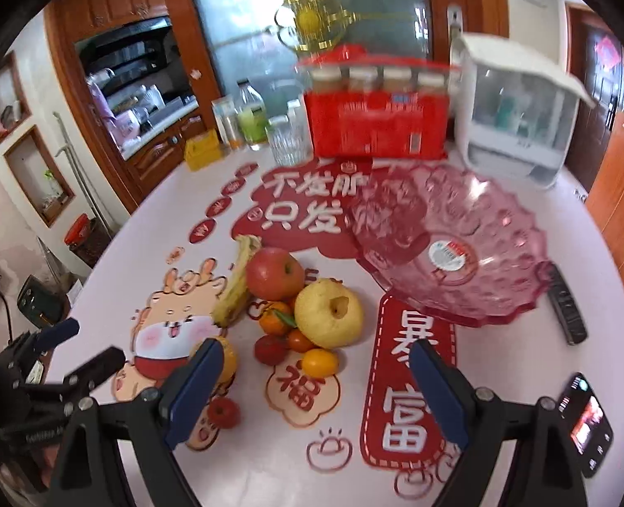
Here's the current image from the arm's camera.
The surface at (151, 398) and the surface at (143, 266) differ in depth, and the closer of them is the surface at (151, 398).
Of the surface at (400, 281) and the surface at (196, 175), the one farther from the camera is the surface at (196, 175).
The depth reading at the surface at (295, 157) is 540 millimetres.
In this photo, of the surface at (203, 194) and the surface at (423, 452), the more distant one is the surface at (203, 194).
